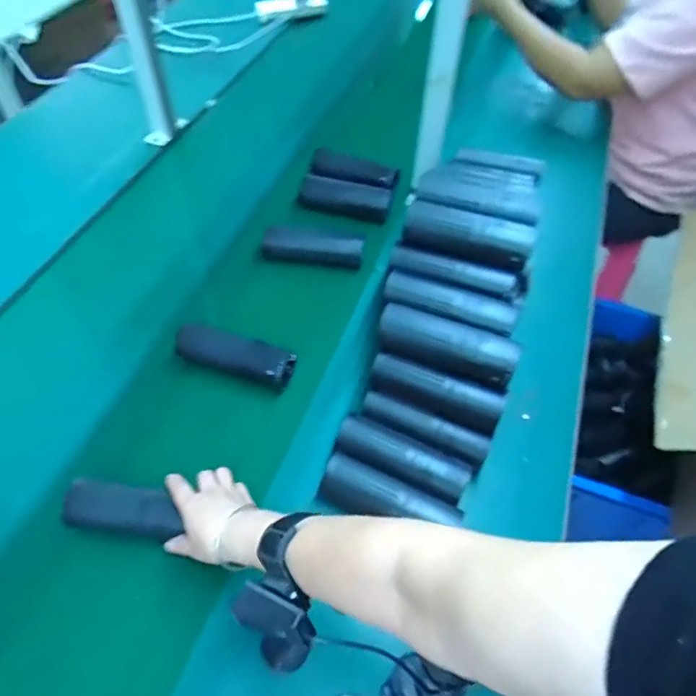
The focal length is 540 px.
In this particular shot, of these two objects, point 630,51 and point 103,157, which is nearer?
point 103,157

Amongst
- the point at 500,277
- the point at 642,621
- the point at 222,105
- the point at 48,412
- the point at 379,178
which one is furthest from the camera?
the point at 222,105

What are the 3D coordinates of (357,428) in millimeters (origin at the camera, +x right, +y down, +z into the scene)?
(12, 99, 660)

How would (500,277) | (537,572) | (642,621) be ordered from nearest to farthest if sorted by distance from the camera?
(642,621) → (537,572) → (500,277)

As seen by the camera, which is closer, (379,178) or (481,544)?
(481,544)

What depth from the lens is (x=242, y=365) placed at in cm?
70.8

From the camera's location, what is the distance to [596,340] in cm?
132.9

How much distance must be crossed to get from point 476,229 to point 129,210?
0.661m

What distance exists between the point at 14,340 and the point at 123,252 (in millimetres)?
231

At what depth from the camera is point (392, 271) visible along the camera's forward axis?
2.283 ft

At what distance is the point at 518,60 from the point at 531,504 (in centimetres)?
104.4

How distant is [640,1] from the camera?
1.349 metres

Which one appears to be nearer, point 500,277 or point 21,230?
point 500,277

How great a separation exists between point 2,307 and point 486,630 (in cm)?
87.5

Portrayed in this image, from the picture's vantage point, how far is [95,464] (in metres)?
0.619

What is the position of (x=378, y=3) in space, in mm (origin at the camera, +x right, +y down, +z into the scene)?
(85, -957, 1492)

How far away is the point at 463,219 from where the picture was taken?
2.272 ft

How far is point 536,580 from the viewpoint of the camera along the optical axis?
0.980 ft

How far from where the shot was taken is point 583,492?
108.6 centimetres

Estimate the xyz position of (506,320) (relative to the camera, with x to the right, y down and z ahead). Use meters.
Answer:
(0.190, -0.033, 0.646)

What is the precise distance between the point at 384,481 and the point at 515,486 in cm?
18.1

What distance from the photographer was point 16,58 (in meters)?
1.542

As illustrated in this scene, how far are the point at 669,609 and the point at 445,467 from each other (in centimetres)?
43.3
